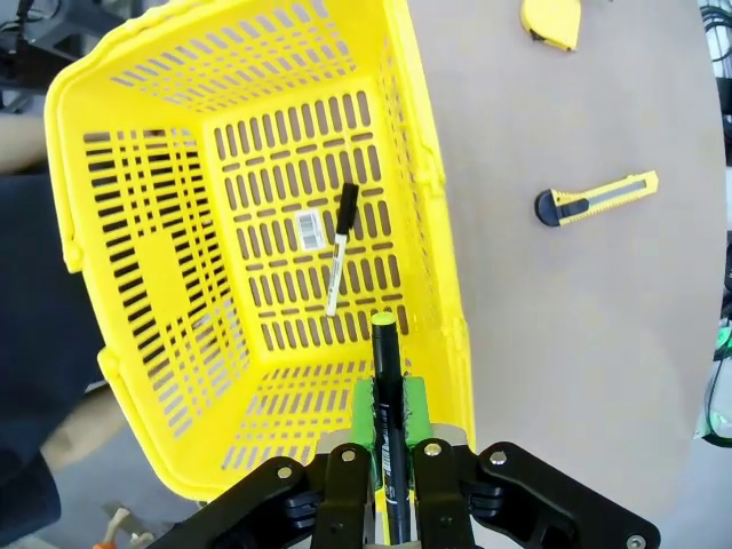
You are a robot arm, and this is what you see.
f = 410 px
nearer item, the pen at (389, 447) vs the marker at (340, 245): the pen
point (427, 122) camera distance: 19.4 centimeters
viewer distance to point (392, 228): 40.0 centimeters
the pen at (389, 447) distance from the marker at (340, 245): 28.0 centimeters
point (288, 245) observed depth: 41.8 centimeters
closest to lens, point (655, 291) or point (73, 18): point (655, 291)
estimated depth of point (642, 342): 40.5 centimeters
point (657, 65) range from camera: 31.7 centimeters
